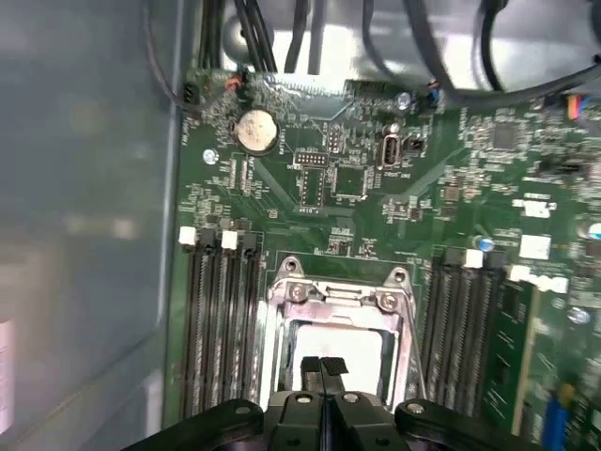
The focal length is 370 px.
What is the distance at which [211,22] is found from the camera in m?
0.203

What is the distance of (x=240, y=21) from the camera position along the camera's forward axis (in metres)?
0.197

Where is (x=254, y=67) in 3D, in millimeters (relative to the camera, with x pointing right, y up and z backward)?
(-24, 89, -200)

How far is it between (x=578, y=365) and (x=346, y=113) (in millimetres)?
177

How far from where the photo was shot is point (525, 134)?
184mm

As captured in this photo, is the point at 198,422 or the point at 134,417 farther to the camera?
the point at 134,417

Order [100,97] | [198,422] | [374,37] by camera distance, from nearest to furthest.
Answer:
[198,422] < [100,97] < [374,37]

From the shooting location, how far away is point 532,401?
0.637 feet

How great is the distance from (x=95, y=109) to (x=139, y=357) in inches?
4.46

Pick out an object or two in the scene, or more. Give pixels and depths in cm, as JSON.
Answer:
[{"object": "socket", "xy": [281, 325], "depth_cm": 19.5}]

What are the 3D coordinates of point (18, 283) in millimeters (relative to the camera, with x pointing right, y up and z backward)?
(-74, -14, -98)

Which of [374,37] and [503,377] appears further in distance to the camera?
[374,37]

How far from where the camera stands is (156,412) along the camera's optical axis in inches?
7.98

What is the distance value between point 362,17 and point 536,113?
0.334ft

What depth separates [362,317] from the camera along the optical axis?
188 mm

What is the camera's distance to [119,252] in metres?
0.149

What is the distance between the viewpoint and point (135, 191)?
0.157 m

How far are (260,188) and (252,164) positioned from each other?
13 millimetres
